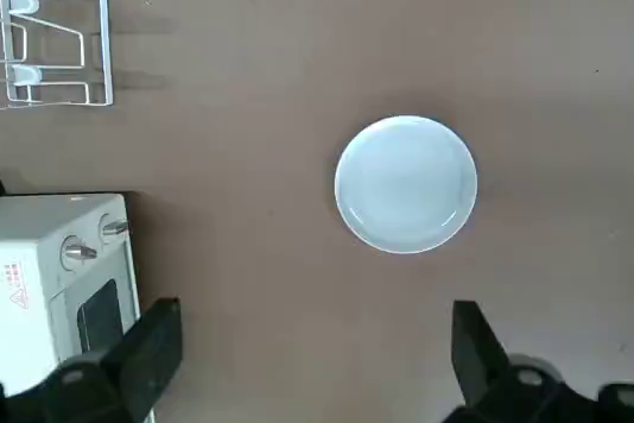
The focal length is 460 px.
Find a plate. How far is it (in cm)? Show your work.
Pixel: (406, 171)
Endpoints: (335, 184), (476, 184)
Size in the image = 476 - 335 = 141 px
True size ~ 18.5 cm
Depth = focal length * true size / size in the image = 460 * 18.5 / 141 = 60.4 cm
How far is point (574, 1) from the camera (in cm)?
57.0
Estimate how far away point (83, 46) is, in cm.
59.7
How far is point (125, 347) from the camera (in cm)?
11.0
